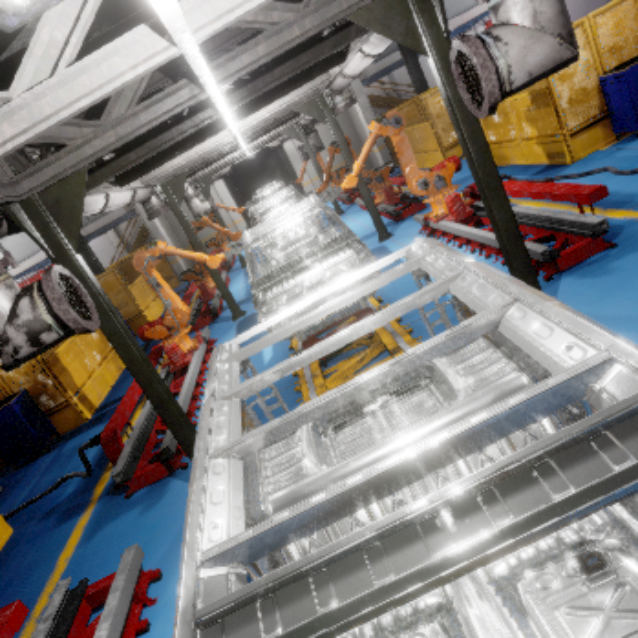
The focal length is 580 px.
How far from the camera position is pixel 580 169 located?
11104 millimetres

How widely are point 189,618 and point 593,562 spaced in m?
2.21

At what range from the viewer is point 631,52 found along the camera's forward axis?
37.6 ft

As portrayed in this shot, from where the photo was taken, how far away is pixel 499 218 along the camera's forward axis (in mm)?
5867

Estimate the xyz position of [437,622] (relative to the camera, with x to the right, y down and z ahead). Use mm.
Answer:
(606, 1555, 2813)

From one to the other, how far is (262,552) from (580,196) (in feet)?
23.4

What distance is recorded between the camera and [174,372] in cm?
1091

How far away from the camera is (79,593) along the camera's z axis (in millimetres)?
4899

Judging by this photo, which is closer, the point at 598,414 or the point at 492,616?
the point at 598,414

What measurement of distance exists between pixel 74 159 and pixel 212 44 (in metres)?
2.65

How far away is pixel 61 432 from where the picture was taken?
12001 mm

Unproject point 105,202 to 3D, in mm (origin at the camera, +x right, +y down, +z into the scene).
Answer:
(-3137, -1644, 8833)

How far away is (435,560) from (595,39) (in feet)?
40.8

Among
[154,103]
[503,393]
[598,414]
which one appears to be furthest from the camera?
[154,103]

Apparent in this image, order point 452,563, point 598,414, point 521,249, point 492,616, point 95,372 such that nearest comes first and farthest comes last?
point 452,563, point 598,414, point 492,616, point 521,249, point 95,372

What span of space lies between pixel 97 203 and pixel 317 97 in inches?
250

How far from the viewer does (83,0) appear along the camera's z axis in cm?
341

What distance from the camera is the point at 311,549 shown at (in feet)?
10.3

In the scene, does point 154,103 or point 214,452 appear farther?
point 154,103

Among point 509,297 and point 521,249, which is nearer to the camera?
point 509,297

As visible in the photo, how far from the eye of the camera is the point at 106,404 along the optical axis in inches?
493

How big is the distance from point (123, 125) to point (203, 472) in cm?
431

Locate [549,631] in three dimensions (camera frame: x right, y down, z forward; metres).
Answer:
(1.04, 1.42, 2.49)
